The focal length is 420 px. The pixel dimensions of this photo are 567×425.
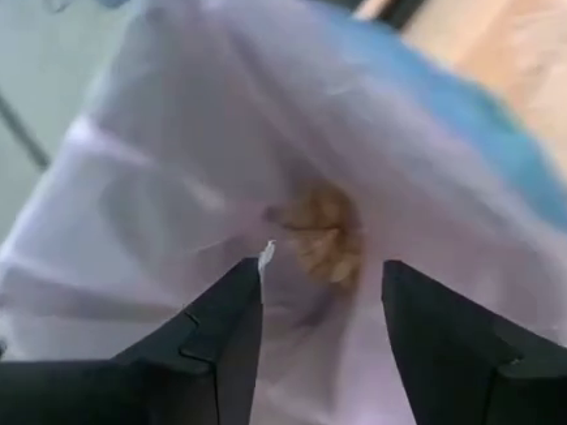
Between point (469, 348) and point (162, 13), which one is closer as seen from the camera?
point (469, 348)

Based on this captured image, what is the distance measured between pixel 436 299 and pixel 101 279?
0.189m

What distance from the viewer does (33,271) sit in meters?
0.214

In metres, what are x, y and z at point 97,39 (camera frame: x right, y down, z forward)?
(-0.716, -0.664, 1.619)

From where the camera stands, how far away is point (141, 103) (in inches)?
7.20

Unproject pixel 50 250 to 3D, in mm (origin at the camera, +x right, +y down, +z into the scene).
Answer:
(-116, 19, 211)

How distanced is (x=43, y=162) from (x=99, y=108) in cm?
188.0

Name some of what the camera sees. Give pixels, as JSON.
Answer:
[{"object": "brown wad", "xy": [318, 236]}]

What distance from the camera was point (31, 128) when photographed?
71.81 inches

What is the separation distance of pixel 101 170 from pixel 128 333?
9.2 centimetres

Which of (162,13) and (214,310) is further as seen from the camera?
(162,13)

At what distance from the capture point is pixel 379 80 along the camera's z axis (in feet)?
0.543

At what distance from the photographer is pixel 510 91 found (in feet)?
1.004

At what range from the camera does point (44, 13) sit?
1758 millimetres

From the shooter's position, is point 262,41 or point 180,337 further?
point 262,41

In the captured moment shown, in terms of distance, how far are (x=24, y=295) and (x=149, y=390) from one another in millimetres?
214

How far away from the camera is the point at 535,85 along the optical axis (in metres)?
0.299

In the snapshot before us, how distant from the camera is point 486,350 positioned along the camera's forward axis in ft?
0.204
